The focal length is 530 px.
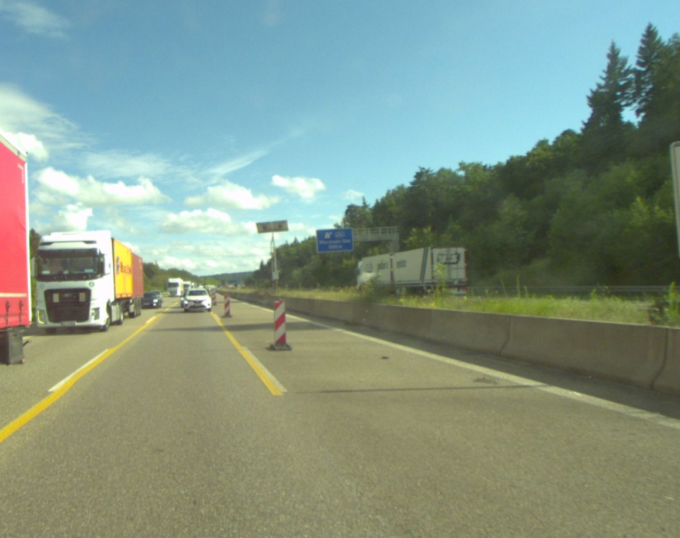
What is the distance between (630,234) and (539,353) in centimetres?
2919

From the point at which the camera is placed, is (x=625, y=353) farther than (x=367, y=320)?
No

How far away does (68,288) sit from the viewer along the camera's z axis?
57.1 ft

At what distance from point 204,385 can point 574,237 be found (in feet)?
156

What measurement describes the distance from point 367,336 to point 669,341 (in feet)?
30.3

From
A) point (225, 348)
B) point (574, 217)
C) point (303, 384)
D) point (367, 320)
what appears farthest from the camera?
point (574, 217)

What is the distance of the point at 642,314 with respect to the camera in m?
10.9

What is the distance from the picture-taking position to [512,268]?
56574 millimetres

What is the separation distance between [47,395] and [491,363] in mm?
8436

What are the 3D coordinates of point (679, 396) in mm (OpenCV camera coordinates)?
(4013, 1609, 8035)

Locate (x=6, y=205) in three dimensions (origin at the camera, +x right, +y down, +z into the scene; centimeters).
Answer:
(-494, -98, 703)

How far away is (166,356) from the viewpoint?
1254 cm

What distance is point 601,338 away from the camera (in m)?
9.50

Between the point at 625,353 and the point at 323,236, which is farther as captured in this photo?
the point at 323,236

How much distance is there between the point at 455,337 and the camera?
545 inches

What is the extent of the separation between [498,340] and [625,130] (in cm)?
8768

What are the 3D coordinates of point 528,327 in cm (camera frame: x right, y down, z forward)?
(328, 111, 1128)

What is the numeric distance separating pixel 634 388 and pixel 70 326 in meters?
16.1

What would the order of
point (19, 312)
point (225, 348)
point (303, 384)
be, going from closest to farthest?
point (19, 312), point (303, 384), point (225, 348)

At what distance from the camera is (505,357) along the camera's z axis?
11.6 meters

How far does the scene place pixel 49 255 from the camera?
1741 centimetres

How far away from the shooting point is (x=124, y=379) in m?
9.33

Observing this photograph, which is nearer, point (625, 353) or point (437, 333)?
point (625, 353)
